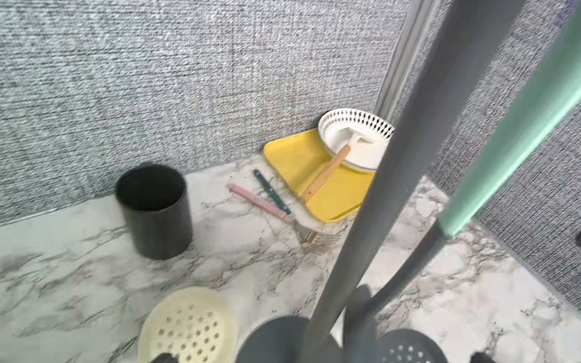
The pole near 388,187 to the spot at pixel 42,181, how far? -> about 49.8 cm
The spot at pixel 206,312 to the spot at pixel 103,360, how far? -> about 11.2 cm
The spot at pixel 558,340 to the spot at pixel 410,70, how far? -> about 56.1 cm
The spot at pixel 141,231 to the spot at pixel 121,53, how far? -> about 21.5 cm
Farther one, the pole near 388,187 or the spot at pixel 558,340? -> the spot at pixel 558,340
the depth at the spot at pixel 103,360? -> about 32.6 cm
